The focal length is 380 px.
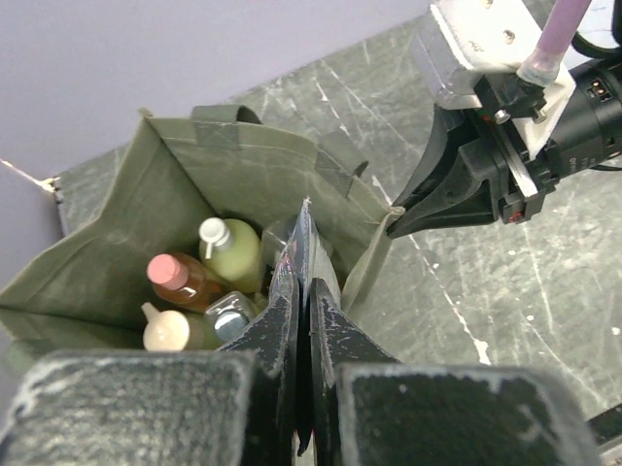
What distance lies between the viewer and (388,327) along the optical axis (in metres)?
0.535

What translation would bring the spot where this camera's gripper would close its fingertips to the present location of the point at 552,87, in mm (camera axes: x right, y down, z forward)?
(107, -85, 19)

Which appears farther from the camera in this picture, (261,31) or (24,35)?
(261,31)

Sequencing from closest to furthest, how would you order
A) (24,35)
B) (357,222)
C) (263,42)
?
(357,222) → (24,35) → (263,42)

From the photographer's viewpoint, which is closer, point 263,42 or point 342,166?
point 342,166

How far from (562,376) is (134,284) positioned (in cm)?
54.0

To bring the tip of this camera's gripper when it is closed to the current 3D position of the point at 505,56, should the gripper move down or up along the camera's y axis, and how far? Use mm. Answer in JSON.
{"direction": "up", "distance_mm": 87}

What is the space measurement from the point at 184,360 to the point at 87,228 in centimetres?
32.5

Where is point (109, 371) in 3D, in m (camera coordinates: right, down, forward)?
(-0.018, 0.012, 0.033)

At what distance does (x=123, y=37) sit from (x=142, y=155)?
31.7 cm

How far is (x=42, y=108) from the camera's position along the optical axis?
575 mm

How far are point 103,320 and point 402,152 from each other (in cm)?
49.5

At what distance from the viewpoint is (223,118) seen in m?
0.324

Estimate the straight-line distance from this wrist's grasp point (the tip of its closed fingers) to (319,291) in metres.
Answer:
0.024

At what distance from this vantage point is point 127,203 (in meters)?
0.334

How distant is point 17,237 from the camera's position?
1.873ft

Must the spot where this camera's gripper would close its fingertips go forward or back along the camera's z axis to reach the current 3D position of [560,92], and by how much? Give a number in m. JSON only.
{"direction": "forward", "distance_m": 0.021}

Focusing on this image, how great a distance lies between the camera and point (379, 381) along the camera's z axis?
0.033m

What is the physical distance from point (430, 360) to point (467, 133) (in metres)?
0.384

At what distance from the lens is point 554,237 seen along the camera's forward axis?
21.85 inches

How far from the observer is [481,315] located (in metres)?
0.527

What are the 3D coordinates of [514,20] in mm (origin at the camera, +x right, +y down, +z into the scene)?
(81, -85, 149)

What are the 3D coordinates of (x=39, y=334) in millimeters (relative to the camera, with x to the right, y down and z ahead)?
(-202, 74, 280)

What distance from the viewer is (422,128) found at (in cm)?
64.5

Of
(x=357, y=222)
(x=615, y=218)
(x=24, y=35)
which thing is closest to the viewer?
(x=357, y=222)

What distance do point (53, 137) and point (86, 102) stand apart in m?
0.092
